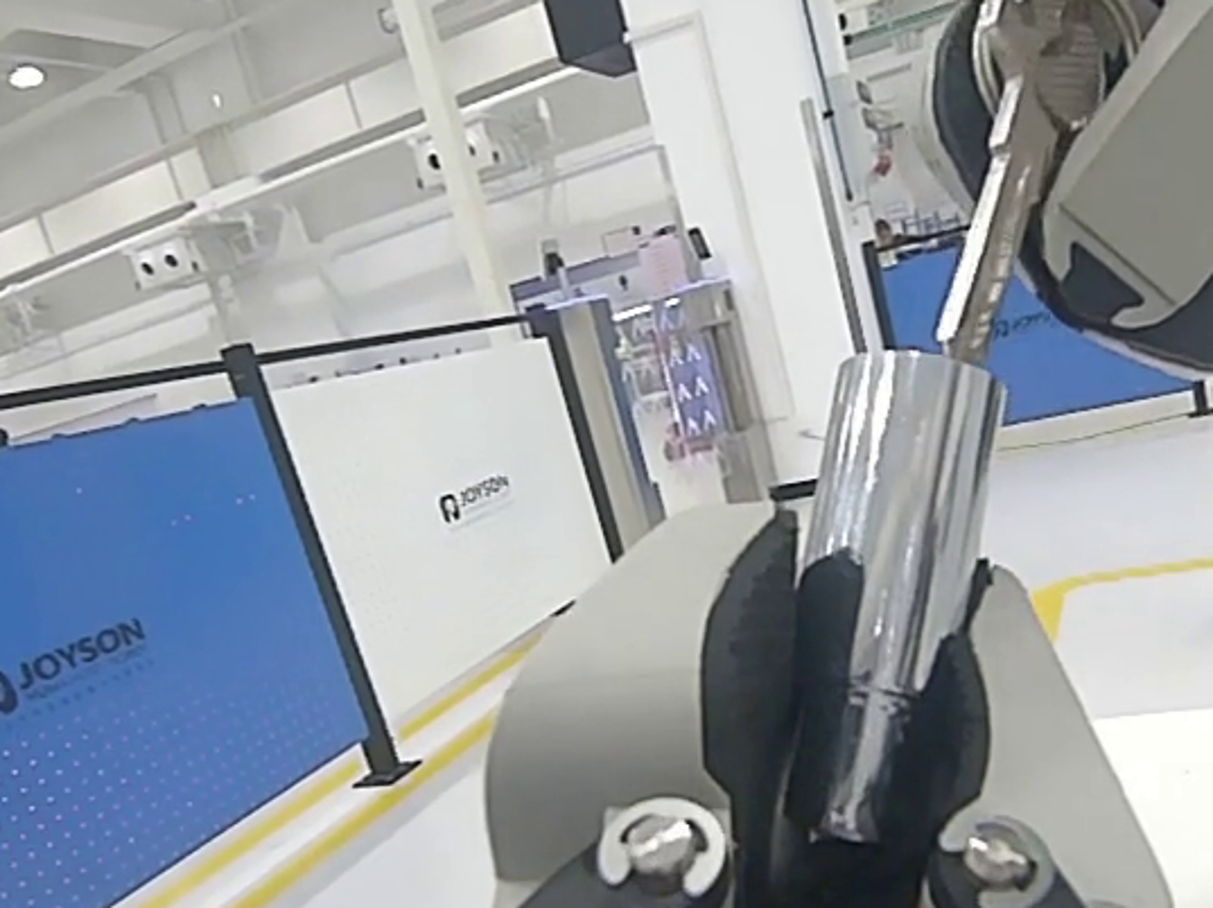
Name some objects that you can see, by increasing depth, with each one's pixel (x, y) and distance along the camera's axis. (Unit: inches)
black stanchion post: [385, 764], 114.6 in
white barrier panel: [450, 500], 131.8 in
blue barrier panel: [1044, 367], 206.8 in

